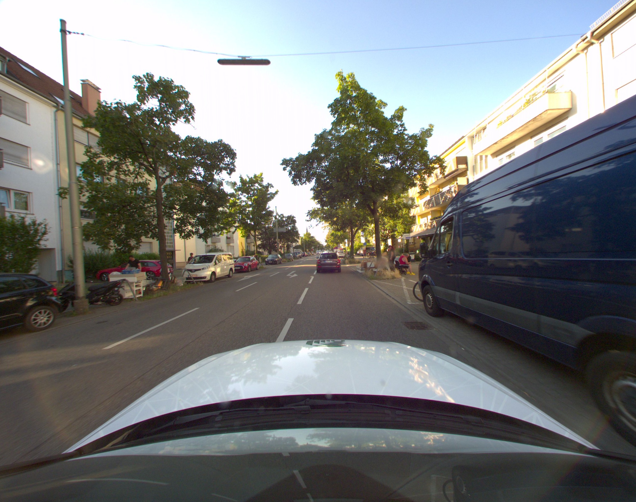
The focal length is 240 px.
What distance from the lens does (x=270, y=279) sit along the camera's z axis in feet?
45.4

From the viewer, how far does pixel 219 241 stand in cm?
3931

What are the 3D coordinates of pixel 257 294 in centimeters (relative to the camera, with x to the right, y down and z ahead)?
(-240, 162, 876)

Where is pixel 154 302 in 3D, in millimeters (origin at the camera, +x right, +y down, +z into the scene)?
(-6292, 1954, 8914)

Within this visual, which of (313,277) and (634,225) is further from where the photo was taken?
(313,277)

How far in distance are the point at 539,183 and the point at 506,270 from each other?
104 centimetres

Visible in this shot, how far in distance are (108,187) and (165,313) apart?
6.02 meters

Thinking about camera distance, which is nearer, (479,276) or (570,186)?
(570,186)

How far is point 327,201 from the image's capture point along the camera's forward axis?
44.2ft

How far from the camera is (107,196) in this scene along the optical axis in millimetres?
9476

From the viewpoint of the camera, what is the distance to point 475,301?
3556mm

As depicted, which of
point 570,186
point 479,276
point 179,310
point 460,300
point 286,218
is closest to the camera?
point 570,186

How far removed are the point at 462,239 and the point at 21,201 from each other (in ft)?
76.7

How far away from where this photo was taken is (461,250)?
13.0 ft

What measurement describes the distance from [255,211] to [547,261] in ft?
80.2

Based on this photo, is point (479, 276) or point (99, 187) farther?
point (99, 187)

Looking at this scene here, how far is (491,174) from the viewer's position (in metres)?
3.24

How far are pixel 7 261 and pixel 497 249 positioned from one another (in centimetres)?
1395

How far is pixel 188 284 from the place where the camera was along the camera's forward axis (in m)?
12.9

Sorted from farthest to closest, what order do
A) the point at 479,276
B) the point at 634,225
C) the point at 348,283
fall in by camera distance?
the point at 348,283 > the point at 479,276 > the point at 634,225

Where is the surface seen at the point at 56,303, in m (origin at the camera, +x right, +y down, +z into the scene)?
(-6.84, 1.38, 6.12)

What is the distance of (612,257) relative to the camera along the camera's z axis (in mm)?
1802

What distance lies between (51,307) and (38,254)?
16.9ft
